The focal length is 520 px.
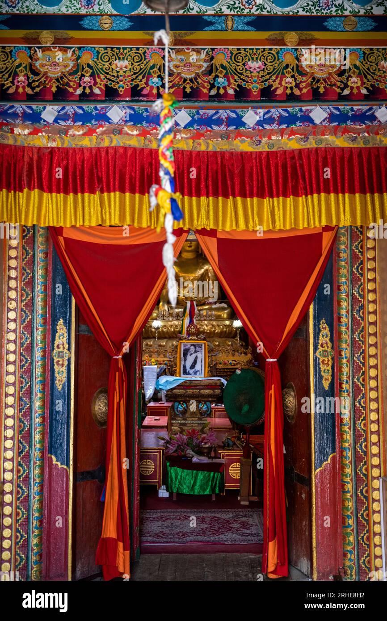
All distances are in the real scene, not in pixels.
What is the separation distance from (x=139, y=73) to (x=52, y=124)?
29.1 inches

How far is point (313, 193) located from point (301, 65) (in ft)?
3.16

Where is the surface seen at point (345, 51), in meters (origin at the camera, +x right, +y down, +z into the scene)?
(1.11, -1.89, 3.79)

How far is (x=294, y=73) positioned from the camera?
150 inches

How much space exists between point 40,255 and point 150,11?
6.23 feet

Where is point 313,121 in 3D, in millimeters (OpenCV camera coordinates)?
(884, -1397, 3842)

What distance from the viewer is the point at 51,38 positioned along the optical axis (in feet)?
12.3

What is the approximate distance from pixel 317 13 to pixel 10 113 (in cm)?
231

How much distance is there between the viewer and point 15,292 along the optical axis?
12.7 ft

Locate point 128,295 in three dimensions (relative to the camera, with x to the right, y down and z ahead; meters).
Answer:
(-0.49, -0.11, 3.86)

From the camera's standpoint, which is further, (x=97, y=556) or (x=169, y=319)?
(x=169, y=319)

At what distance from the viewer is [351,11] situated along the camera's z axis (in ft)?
12.1

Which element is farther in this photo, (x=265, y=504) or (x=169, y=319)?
(x=169, y=319)

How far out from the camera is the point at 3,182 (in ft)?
11.9

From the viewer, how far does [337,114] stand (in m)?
3.84

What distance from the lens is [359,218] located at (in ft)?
12.2

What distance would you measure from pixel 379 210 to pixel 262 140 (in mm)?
1000

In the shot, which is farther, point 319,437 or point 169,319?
point 169,319

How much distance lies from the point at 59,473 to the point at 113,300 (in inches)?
52.2

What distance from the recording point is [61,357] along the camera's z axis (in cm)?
387

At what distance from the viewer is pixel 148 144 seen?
3.80m
